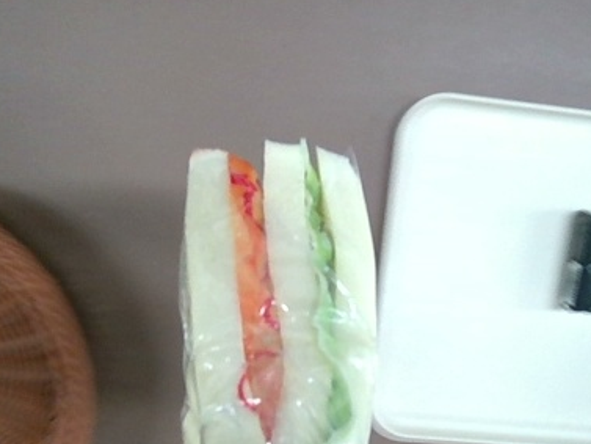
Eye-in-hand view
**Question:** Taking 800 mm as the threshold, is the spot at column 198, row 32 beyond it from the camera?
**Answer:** no

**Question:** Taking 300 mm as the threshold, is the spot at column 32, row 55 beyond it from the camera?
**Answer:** yes

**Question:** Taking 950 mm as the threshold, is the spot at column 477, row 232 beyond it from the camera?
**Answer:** no

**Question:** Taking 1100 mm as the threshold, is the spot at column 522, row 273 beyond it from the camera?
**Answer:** no

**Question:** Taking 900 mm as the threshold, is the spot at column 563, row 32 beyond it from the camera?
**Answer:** no

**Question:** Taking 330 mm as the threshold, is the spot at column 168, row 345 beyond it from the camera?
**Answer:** yes

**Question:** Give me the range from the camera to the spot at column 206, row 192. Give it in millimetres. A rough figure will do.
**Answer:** 158 mm, roughly.

